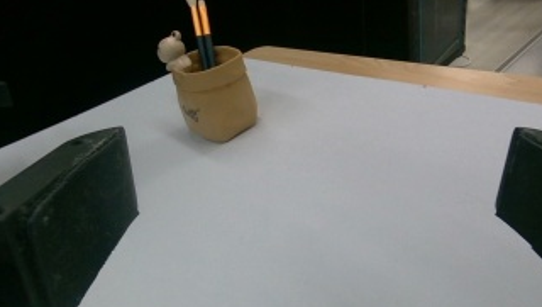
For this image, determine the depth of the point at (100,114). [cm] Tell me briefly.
The point at (100,114) sits 53.4 cm from the camera.
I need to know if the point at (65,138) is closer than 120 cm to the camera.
Yes.
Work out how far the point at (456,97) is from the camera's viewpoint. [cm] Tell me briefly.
The depth of the point at (456,97) is 34.0 cm.
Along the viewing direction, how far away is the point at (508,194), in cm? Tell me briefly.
The point at (508,194) appears at a camera distance of 8.5 cm.
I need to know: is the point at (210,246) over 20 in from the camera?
No.
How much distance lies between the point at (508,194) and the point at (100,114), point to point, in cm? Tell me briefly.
Taking depth into account, the point at (508,194) and the point at (100,114) are 54.2 cm apart.
